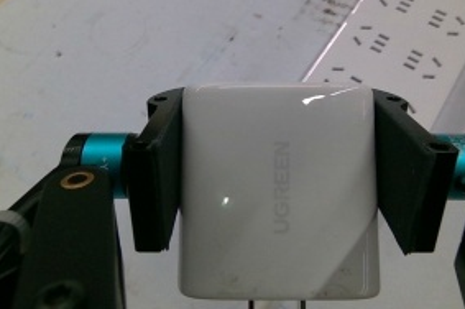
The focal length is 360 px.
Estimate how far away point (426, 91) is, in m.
0.23
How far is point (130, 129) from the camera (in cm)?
26.9
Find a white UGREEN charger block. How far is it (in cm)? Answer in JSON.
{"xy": [278, 198], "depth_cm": 9.2}
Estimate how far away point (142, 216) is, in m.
0.08
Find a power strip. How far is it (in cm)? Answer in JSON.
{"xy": [401, 43], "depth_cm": 25.1}
